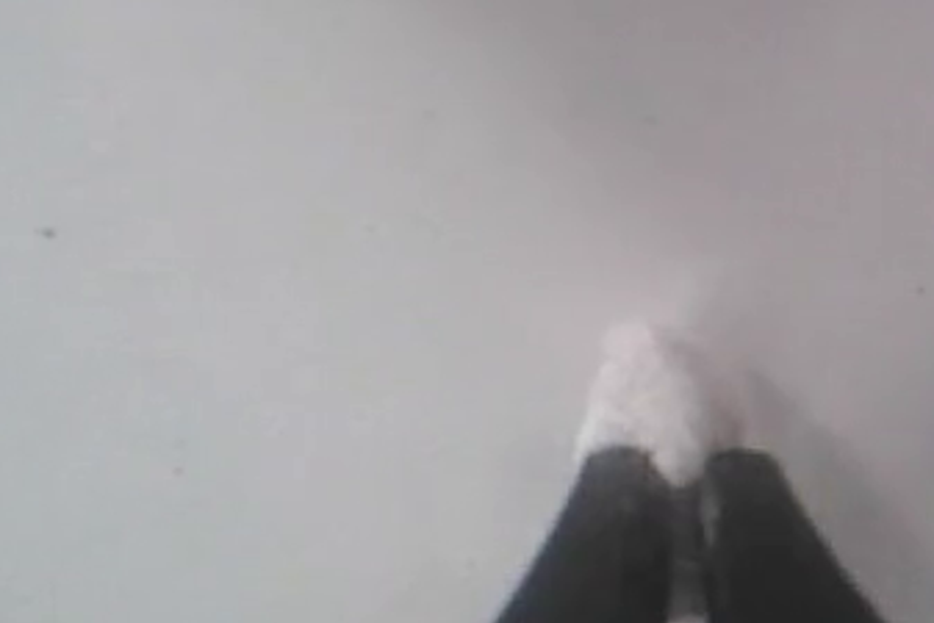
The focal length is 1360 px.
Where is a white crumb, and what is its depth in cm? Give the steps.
Pixel: (655, 402)
Endpoints: (591, 385), (738, 424)
Size in pixels = √((738 − 591)² + (424 − 385)²) = 152 px
Actual size ≈ 1.4 cm
Depth = focal length × actual size / size in pixels = 1360 × 1.4 / 152 = 12.5 cm
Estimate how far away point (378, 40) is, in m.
0.125
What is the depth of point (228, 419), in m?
0.133
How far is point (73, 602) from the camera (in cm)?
13.8
